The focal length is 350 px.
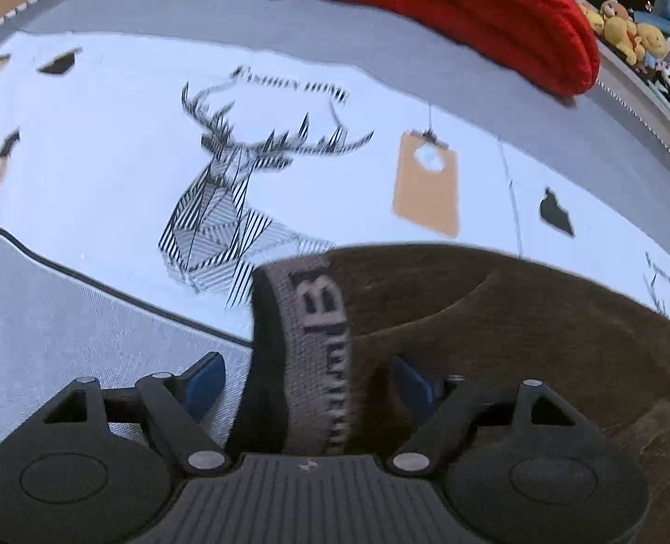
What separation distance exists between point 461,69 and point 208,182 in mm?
451

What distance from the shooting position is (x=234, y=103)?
293mm

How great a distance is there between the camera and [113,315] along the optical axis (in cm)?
18.0

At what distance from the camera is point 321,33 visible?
413 millimetres

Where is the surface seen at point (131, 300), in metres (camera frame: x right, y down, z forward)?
(-0.124, 0.017, 0.188)

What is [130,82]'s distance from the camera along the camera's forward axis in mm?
282

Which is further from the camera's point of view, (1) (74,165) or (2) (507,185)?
(2) (507,185)

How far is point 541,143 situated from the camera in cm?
41.9

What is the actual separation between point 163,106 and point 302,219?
18.1 cm

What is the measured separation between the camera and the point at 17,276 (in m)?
0.17

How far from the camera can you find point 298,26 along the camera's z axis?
412mm

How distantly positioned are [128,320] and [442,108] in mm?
395

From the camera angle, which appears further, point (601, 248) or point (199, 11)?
point (199, 11)

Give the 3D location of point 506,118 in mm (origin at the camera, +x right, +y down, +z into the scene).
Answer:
(247, -217, 422)

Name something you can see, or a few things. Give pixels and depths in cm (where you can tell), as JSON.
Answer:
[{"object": "brown corduroy pants", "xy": [508, 317]}, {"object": "deer drawing", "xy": [237, 195], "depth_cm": 24.3}]

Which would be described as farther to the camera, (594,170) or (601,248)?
(594,170)

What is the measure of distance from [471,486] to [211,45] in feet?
1.52

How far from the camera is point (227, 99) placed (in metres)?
0.29
